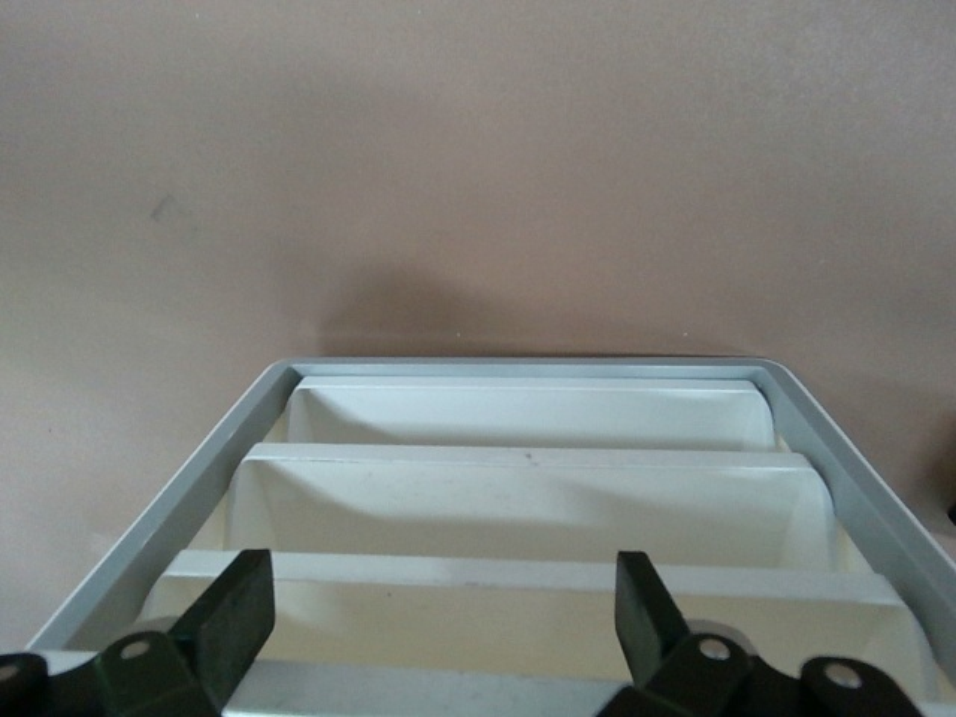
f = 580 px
The distance separating the uppermost cream drawer at pixel x=448, y=690 from the fingertips is 0.031 metres.
